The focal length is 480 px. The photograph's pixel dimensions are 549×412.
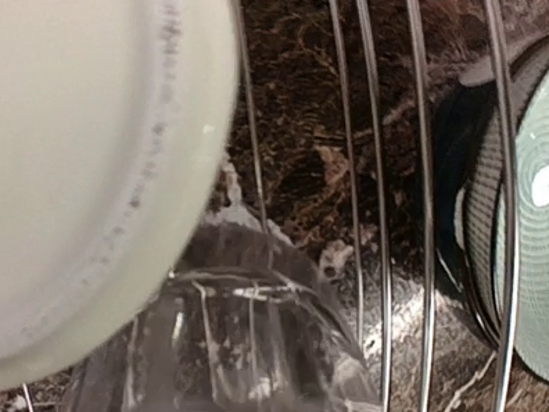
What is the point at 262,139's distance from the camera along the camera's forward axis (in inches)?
6.72

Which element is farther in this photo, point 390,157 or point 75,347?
point 390,157

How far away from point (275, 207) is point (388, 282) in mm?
56

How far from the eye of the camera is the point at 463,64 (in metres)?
0.181

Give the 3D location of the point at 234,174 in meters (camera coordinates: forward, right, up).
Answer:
(0.171, -0.014, 0.011)

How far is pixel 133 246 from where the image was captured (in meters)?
0.058

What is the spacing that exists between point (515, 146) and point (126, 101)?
0.279ft

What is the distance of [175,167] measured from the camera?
58 millimetres

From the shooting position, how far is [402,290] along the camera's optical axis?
18.9cm

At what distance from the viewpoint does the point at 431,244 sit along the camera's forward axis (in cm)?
13.0

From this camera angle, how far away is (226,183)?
17.1 cm

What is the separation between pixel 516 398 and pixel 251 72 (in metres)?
0.201

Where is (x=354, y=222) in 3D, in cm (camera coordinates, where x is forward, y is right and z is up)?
(18.1, 3.1, -0.6)

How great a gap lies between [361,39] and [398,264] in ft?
0.290

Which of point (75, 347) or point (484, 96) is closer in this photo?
point (75, 347)

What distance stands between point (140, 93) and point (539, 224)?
15.5 centimetres

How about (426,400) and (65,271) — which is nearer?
(65,271)

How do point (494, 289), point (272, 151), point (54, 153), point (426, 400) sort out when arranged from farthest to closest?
point (426, 400), point (272, 151), point (494, 289), point (54, 153)

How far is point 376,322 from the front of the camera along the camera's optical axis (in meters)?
0.189

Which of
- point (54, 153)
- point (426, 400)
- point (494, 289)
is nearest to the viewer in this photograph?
point (54, 153)

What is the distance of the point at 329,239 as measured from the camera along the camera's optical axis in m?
0.180

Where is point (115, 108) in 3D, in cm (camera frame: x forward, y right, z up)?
(5.5, -1.9, 1.2)
